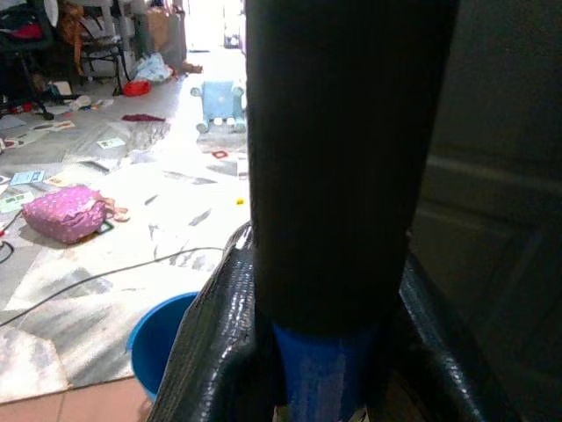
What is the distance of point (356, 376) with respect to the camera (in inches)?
2.56

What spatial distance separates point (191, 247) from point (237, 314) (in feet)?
4.300

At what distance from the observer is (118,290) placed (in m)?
1.145

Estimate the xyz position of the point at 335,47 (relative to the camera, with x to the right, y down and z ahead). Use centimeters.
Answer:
(1.0, -2.9, 6.3)

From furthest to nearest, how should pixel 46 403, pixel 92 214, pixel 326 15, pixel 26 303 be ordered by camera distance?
pixel 92 214, pixel 26 303, pixel 46 403, pixel 326 15

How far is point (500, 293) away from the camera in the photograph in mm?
707

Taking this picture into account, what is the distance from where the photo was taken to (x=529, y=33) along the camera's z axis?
497 mm

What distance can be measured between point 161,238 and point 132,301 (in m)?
0.309

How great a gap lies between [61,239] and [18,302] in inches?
10.76

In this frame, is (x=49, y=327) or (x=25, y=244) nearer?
(x=49, y=327)

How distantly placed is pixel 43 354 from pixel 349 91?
46.22 inches

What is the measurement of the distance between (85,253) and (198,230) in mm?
407

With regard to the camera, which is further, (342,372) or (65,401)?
(65,401)

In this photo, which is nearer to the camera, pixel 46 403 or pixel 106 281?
pixel 46 403

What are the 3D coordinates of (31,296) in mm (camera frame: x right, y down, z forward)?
(-783, 277, 1116)

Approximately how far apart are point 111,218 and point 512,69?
4.631ft

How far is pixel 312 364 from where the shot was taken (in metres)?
0.062

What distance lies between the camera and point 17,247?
1.304 m

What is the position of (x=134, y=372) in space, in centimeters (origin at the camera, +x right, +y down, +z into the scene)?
(-28.0, 31.4, 68.1)

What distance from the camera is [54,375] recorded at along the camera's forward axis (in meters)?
0.910

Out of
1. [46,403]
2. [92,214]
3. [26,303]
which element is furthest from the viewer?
[92,214]

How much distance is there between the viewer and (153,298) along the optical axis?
1123 mm

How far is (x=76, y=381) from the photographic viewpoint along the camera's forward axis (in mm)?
897
